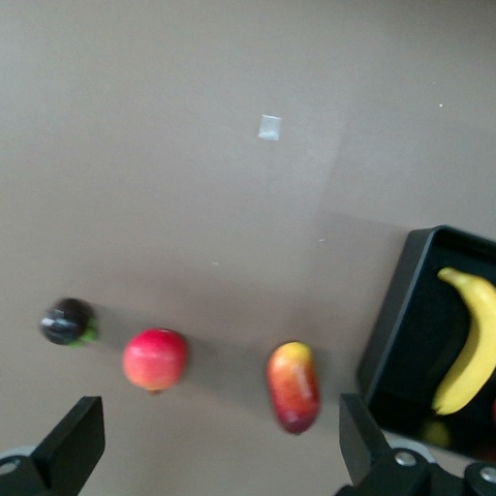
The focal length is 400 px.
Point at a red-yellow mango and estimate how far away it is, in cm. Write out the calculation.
Location: (292, 384)
Edge pixels: (284, 344), (303, 431)
Size in pixels = √((303 - 284)² + (431 - 344)²) = 89 px
Real size ≈ 11.2 cm
Distance = focal length × real size / size in pixels = 400 × 11.2 / 89 = 50.3 cm
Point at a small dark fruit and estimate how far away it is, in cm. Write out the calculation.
Location: (66, 319)
Edge pixels: (39, 322), (96, 322)
Size in pixels = 96 - 39 = 57 px
Real size ≈ 7.1 cm
Distance = focal length × real size / size in pixels = 400 × 7.1 / 57 = 49.8 cm
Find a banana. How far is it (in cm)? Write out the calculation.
Location: (473, 341)
Edge pixels: (468, 403), (474, 274)
Size in pixels = √((474 - 468)² + (403 - 274)²) = 129 px
Real size ≈ 16.6 cm
Distance = focal length × real size / size in pixels = 400 × 16.6 / 129 = 51.5 cm
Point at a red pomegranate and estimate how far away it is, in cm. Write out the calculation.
Location: (155, 359)
Edge pixels: (127, 344), (184, 372)
Size in pixels = √((184 - 127)² + (372 - 344)²) = 64 px
Real size ≈ 8.3 cm
Distance = focal length × real size / size in pixels = 400 × 8.3 / 64 = 51.9 cm
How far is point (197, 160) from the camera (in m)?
0.527
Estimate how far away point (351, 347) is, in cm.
54.4
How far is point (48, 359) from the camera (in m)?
0.576
